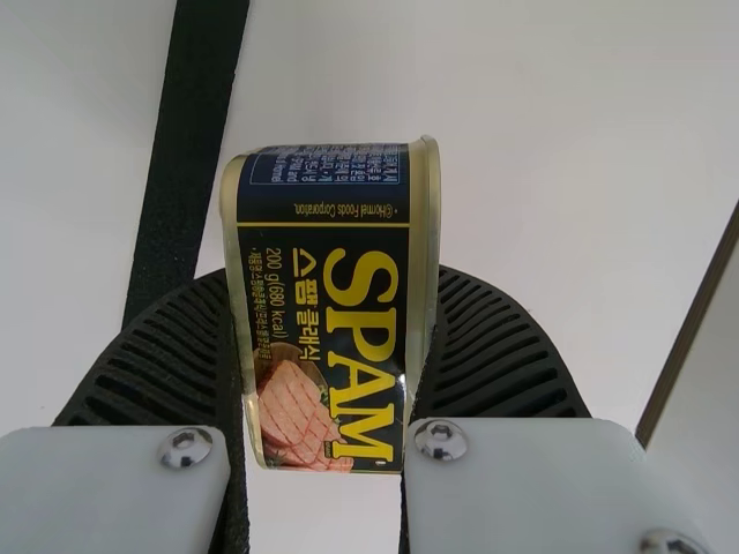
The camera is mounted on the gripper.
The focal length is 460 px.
Judging by eye, the point at 277,59 is 0.18 m from the camera.
In this image, the depth of the black strip seen at 191,151 is roughly 0.18 m.
From the viewpoint of this photo, the can seen at 329,300 is 0.10 m away.
Of the point at 575,176 and the point at 56,231, the one nearer the lens is the point at 56,231.
The point at 427,332 appears at a camera distance of 0.10 m.
The point at 290,351 lies at roughly 0.10 m from the camera.
The point at 282,320 lies at roughly 0.10 m from the camera.
